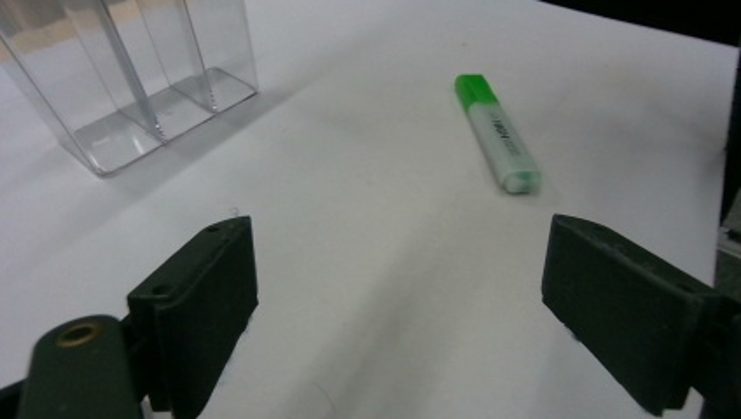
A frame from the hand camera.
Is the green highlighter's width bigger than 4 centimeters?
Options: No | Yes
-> No
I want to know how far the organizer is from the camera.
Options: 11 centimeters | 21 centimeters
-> 21 centimeters
